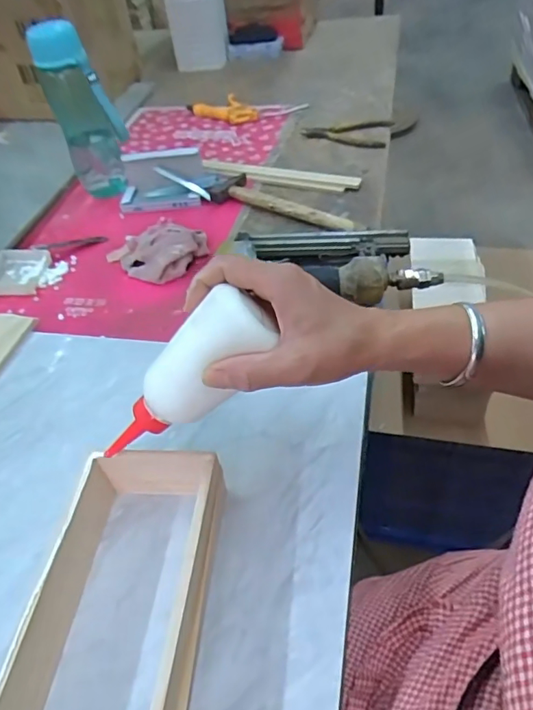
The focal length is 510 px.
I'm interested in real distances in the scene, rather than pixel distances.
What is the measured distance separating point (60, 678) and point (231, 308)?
0.266 metres

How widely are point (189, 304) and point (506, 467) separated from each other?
650 mm

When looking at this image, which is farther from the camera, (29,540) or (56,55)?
(56,55)

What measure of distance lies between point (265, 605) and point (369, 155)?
27.53 inches

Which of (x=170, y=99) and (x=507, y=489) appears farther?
(x=170, y=99)

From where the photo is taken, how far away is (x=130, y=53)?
1077 millimetres

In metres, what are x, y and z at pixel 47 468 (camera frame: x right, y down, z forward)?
(-0.194, 0.101, 0.447)

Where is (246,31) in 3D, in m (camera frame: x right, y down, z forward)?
(-0.048, -0.774, 1.210)

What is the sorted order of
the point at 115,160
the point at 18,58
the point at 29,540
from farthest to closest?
the point at 18,58 → the point at 115,160 → the point at 29,540

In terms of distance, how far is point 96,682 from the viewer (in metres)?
0.329

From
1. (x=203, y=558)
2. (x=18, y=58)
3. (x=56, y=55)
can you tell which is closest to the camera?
(x=203, y=558)

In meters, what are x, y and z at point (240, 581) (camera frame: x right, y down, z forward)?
(-0.019, 0.165, 0.369)

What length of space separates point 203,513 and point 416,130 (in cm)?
242.2

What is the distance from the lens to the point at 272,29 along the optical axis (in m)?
1.208

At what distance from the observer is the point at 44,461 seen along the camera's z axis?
0.455 m

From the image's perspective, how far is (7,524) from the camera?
1.348 feet

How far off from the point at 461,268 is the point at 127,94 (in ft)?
2.604

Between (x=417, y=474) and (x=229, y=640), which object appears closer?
(x=229, y=640)

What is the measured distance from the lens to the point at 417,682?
0.336 meters

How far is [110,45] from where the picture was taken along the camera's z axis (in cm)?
103.5

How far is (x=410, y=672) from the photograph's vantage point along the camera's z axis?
34.7 centimetres

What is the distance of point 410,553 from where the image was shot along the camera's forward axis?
3.524 feet

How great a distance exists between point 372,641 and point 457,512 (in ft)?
2.021
